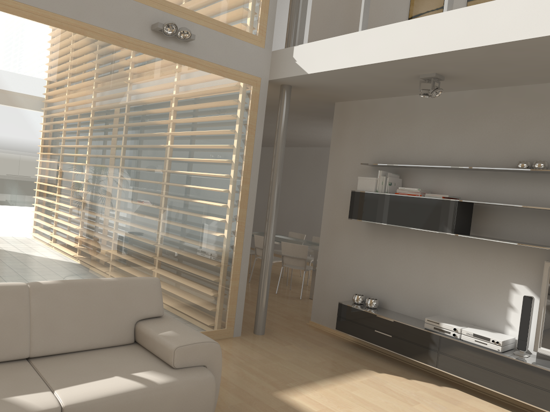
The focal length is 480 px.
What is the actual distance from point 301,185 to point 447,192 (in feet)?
23.0

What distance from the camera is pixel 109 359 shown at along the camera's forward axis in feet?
9.52

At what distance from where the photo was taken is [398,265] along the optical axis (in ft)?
16.1

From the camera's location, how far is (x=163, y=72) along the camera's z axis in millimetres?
4168

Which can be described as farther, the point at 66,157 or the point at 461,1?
the point at 461,1

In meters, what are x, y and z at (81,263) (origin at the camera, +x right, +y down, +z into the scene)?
(-1.56, 0.47, 3.86)

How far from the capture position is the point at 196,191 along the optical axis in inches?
177

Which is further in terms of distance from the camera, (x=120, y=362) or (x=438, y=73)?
(x=438, y=73)

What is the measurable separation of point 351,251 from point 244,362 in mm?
1825

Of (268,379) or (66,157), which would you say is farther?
(268,379)

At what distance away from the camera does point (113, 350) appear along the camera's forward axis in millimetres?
3067

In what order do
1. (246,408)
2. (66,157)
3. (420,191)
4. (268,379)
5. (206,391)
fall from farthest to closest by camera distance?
(420,191), (268,379), (66,157), (246,408), (206,391)

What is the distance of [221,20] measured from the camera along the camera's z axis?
14.8ft

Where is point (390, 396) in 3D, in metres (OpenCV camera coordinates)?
(0.94, 1.55, 3.89)

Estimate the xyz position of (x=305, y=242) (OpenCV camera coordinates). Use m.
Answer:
(0.53, 0.62, 8.20)

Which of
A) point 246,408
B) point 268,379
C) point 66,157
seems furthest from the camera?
point 268,379

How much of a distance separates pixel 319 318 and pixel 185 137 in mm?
2728

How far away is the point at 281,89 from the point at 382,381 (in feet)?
10.0

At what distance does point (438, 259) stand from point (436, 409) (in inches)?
55.7

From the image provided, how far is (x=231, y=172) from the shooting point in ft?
15.6

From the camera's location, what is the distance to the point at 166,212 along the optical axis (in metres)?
4.32

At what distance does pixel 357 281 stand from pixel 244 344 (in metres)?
1.44

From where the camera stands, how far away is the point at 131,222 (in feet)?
13.5
